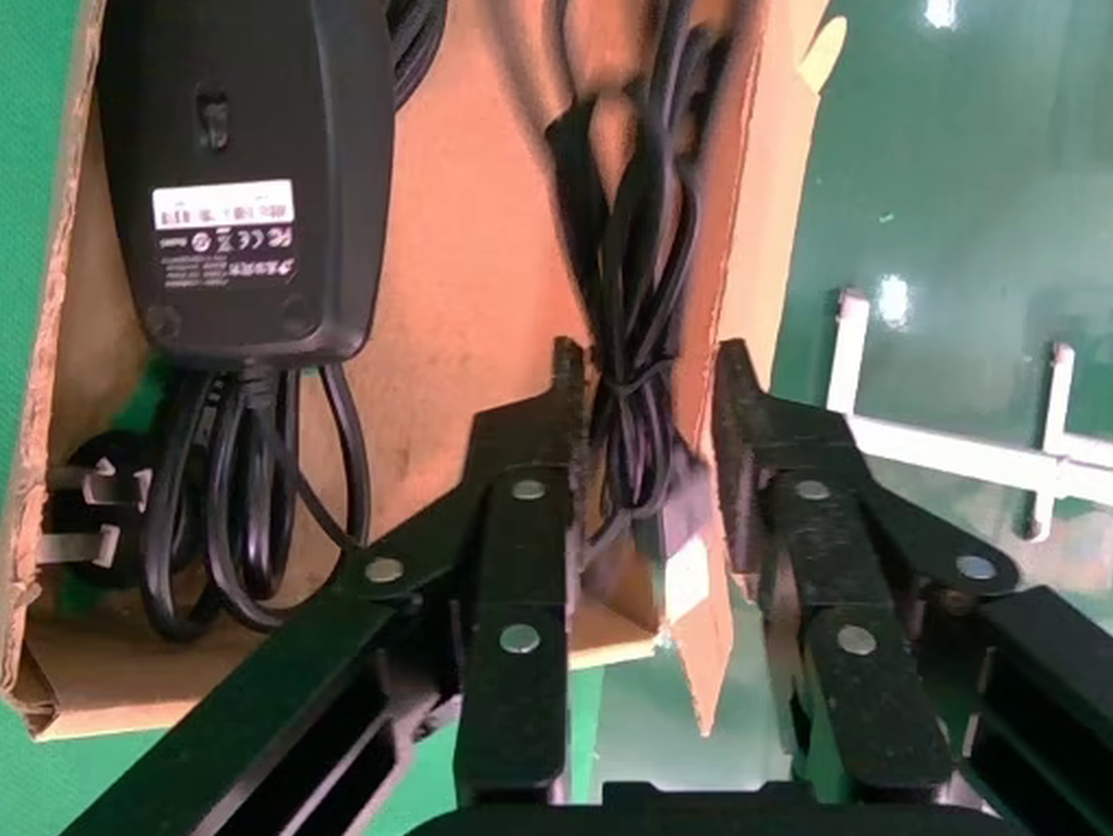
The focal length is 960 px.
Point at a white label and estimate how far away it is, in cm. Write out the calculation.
Location: (234, 201)
Endpoints: (153, 209), (290, 201)
Span in the image = √((290 - 153)² + (209 - 201)²) = 137 px
Physical span ≈ 2.8 cm
Depth = focal length · physical span / span in the image = 960 · 2.8 / 137 = 19.6 cm
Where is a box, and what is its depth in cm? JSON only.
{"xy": [479, 308], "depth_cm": 29.0}
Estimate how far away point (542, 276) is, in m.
0.305
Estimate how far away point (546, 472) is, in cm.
11.7
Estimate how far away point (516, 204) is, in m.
0.296
